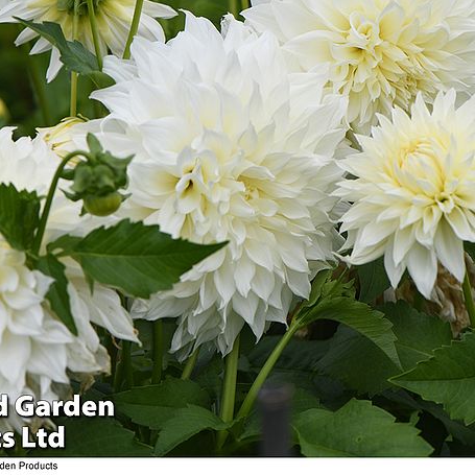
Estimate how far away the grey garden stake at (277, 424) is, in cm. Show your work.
Opposite edges: (275, 384), (275, 456)
Physical size ~ 3.7 cm
Size in the image = 456 - 384 = 72 px
Focal length ~ 2530 px
Distance = focal length * physical size / size in the image = 2530 * 3.7 / 72 = 130.0 cm
